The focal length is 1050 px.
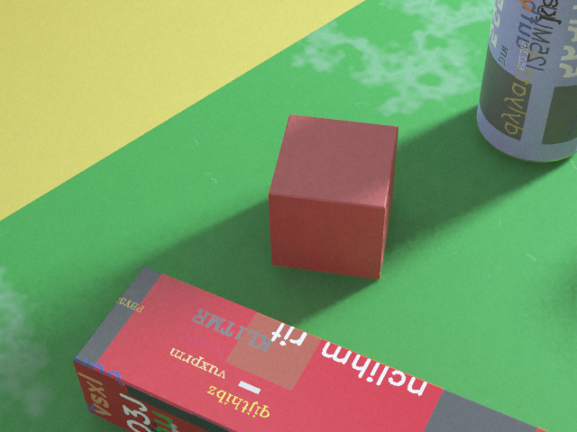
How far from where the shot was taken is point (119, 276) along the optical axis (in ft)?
1.461

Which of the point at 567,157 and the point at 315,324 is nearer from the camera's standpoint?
the point at 315,324

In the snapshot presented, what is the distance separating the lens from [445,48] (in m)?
0.538

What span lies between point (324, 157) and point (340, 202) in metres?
0.025

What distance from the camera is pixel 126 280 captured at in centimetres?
44.4

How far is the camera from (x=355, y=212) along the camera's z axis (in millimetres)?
412

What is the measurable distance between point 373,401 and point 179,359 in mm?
70

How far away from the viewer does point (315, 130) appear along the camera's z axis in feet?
1.428

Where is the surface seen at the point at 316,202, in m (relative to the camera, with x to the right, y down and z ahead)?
(0.011, -0.005, 0.412)

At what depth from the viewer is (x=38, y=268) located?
44.9cm

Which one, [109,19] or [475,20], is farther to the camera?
[109,19]

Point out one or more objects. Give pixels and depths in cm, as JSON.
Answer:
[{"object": "cube", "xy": [333, 195], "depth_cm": 41.1}]

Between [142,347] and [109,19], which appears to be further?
[109,19]

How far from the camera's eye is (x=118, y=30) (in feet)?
5.663

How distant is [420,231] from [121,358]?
0.151 metres

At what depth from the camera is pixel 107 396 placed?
0.382 m

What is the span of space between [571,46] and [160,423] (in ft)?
0.725

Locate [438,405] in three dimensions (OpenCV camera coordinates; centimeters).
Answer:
(5.1, 6.5, 35.9)
